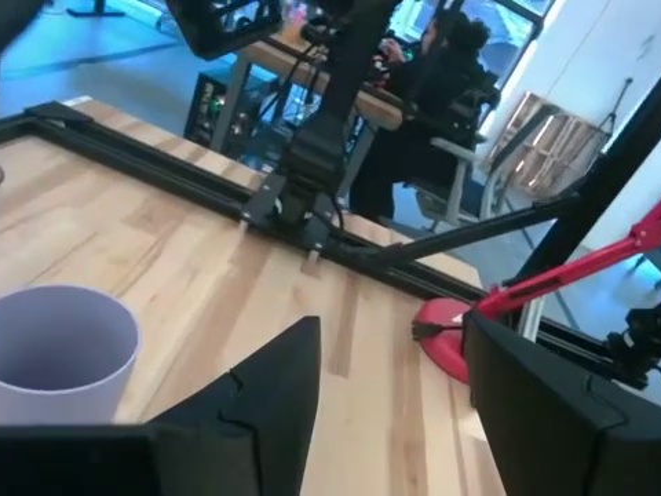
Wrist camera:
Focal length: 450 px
<question>What left-right shift would put the TCP in line with the purple cup at (53,353)?</question>
<answer>198 millimetres to the left.</answer>
<question>if the hand moves 60 millimetres straight ahead, does it still fall short of the purple cup at (53,353)
Answer yes or no.</question>
<answer>Yes.</answer>
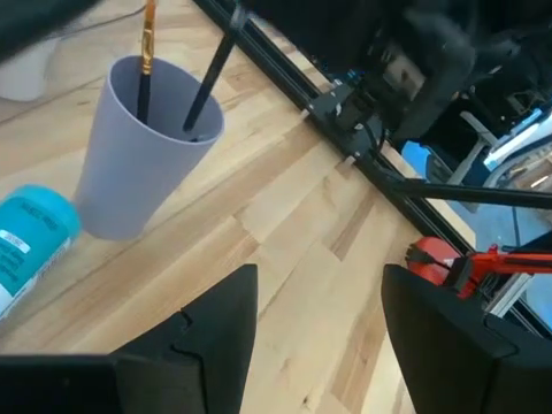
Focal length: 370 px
<question>What left-right shift would put the TCP in line with the cup at (142,150)?</question>
<answer>101 millimetres to the left.</answer>
<question>if the hand moves 90 millimetres straight ahead, does it still fall short of the cup at (142,150)
Answer yes or no.</question>
<answer>Yes.</answer>
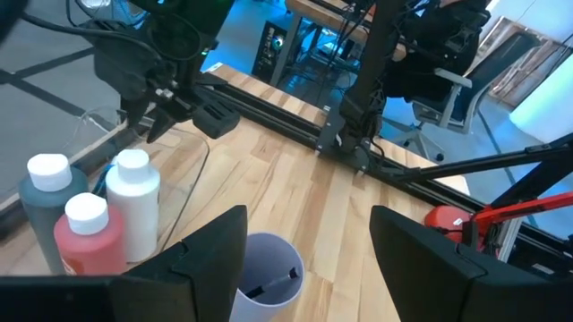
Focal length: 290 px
<question>What left-right shift would put the TCP in line with the cup at (263,254)?</question>
<answer>38 millimetres to the left.</answer>
<question>if the hand moves 93 millimetres straight ahead, does it still fall short of the cup at (263,254)
Answer yes or no.</question>
<answer>Yes.</answer>
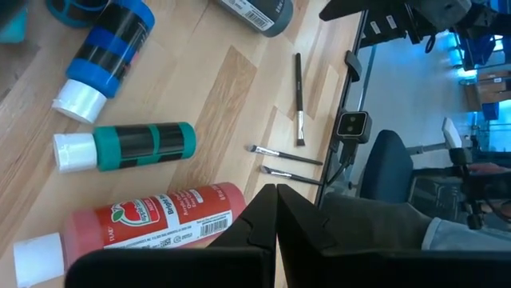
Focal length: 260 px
<question>What left-right shift would put the TCP in line with the red bottle at (152,220)?</question>
<answer>86 millimetres to the left.</answer>
<question>if the hand moves 30 millimetres straight ahead, does it still fall short of the red bottle at (152,220)
Answer yes or no.</question>
<answer>Yes.</answer>
